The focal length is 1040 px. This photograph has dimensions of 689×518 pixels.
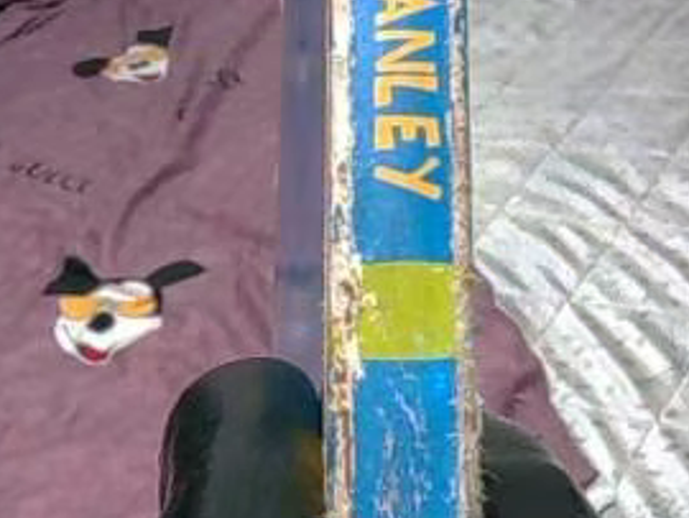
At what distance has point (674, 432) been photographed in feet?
1.909

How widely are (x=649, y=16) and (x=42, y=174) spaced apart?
0.605m

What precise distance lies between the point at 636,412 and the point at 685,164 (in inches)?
11.05

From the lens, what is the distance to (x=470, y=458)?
0.215 ft

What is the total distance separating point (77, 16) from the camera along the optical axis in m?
1.291

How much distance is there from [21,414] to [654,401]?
1.347ft

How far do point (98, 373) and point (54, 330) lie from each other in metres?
0.079

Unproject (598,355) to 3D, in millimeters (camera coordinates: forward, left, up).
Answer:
(649, -156, -61)

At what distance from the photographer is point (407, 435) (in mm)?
65

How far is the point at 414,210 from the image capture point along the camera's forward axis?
71mm

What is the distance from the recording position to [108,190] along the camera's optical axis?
0.926 meters

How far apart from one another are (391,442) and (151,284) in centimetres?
74.5

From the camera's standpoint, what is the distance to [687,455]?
566mm

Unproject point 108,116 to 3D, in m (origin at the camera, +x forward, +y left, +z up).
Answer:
(1.057, 0.240, 0.143)

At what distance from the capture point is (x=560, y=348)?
663 mm

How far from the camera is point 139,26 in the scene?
4.101 feet

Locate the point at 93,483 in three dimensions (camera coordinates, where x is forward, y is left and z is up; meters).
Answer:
(0.614, 0.153, -0.136)
